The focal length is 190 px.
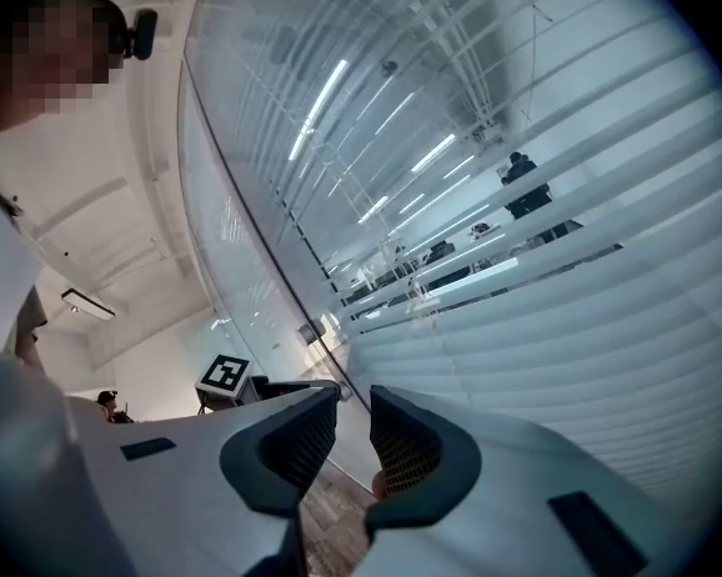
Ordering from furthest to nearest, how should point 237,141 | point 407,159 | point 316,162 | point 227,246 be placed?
point 227,246 > point 237,141 > point 316,162 > point 407,159

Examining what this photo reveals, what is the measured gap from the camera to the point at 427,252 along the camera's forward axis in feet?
0.45

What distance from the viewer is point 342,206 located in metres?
0.17

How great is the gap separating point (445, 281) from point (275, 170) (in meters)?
0.24

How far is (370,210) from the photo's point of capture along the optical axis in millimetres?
155

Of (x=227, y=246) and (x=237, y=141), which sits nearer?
(x=237, y=141)

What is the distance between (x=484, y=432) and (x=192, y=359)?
8.413ft

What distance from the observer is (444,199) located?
114 millimetres

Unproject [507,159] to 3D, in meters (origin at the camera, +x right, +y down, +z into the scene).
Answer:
(0.083, -0.073, 0.080)

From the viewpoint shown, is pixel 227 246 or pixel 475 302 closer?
pixel 475 302

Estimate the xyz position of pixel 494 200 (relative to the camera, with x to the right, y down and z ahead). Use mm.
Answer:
(80, -53, 95)

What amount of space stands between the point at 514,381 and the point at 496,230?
0.12 metres

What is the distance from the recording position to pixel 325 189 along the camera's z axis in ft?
0.58

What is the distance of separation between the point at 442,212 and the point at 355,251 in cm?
9.1

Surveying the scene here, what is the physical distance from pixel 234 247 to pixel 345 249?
41.6 centimetres

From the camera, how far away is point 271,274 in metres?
0.27

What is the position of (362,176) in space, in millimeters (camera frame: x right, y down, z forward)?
(2, -93, 145)

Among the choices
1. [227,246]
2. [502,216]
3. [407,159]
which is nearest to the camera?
[502,216]

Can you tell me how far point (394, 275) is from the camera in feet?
0.55

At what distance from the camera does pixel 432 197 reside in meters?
0.12

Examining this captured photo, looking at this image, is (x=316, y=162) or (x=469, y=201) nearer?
(x=469, y=201)

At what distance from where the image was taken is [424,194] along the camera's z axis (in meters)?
0.12

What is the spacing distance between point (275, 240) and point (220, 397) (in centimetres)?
22.5
